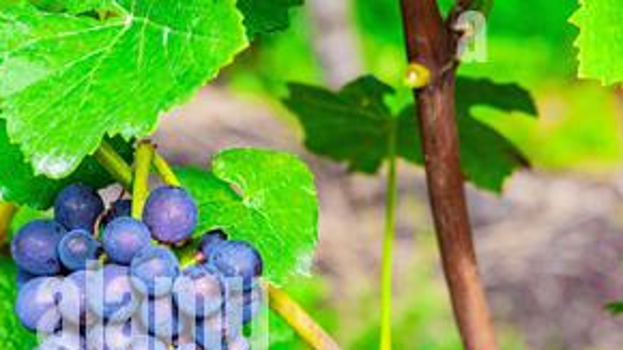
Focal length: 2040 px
open gripper how much for the single grape located at (170, 215)?
About 14 mm.
What depth does the camera see the yellow-green stem located at (387, 273) at?
About 667 mm.
distance from camera to the single grape located at (170, 215)?
About 510 mm.
